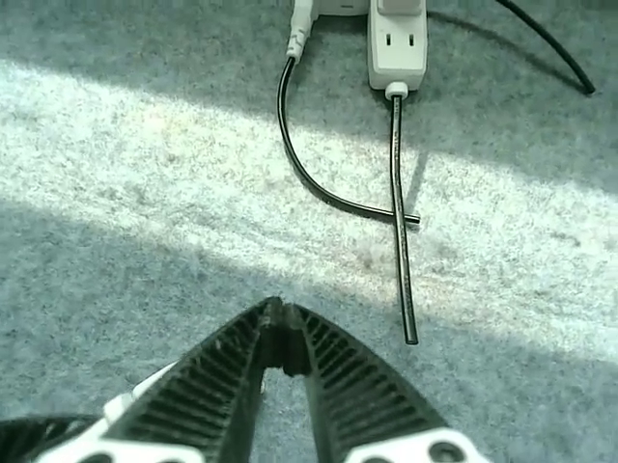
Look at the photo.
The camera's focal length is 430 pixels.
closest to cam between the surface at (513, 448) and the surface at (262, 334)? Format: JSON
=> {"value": "surface at (262, 334)"}
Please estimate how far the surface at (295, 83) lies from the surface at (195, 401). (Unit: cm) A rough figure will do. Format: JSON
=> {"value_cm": 17}
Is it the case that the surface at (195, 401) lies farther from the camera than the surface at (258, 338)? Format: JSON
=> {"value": false}
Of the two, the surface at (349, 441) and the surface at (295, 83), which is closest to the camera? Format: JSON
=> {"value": "surface at (349, 441)"}
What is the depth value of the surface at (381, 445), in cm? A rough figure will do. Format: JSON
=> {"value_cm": 8}
